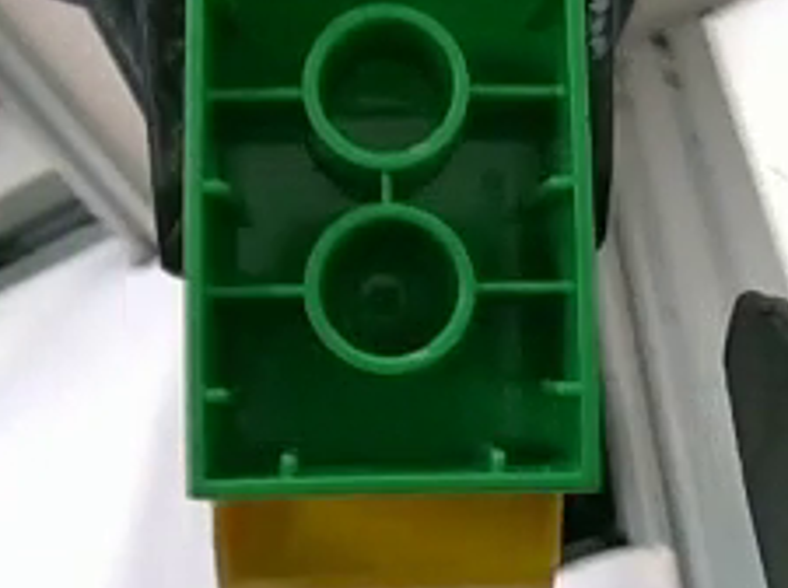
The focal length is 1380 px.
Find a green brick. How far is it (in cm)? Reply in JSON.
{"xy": [390, 166], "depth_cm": 11.0}
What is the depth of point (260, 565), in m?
0.126
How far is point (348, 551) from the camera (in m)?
0.125
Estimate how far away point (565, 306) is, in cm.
11.4
